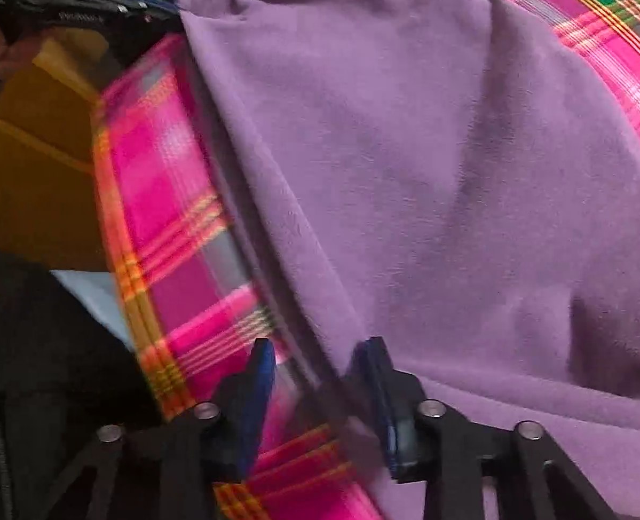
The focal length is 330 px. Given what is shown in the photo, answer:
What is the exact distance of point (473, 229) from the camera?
12.3 centimetres

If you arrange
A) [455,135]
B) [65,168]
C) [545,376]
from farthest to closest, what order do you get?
[65,168]
[455,135]
[545,376]

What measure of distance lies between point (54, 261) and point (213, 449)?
87.7 cm

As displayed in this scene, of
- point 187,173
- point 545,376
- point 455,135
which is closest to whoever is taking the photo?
point 545,376

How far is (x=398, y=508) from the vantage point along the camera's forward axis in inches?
4.42

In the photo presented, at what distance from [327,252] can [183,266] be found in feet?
0.256

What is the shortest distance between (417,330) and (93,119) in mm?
307

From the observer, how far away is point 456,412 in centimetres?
7.3

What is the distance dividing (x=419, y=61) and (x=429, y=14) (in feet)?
0.141

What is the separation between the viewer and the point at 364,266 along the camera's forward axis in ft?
0.445

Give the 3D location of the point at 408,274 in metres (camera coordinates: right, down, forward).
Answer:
(0.035, 0.006, 0.129)

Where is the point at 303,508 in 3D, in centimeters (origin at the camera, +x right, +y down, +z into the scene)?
(-0.8, 11.7, 12.4)

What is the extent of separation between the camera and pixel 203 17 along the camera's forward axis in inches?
7.46

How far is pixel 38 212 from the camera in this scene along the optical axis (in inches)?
20.47

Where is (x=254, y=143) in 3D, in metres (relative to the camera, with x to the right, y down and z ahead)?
(-0.032, -0.058, 0.155)

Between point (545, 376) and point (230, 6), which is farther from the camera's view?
point (230, 6)

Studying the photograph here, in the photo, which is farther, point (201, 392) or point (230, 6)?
point (230, 6)

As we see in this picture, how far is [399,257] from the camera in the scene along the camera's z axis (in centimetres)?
13.2

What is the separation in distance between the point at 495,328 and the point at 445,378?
27mm

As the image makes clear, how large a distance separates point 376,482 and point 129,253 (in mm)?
180

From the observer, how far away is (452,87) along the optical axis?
139mm

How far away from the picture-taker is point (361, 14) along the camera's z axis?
16.3 centimetres
